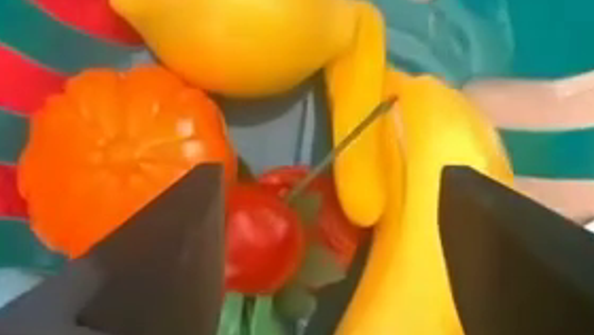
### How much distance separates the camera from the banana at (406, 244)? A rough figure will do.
It's roughly 6 inches from the lens.

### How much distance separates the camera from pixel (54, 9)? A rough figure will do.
It's roughly 6 inches from the lens.

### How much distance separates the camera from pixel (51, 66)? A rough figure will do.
It's roughly 7 inches from the lens.

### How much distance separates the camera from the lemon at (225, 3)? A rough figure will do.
It's roughly 6 inches from the lens.

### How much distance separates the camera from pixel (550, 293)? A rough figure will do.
It's roughly 3 inches from the lens.

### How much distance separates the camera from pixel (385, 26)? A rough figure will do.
It's roughly 8 inches from the lens.

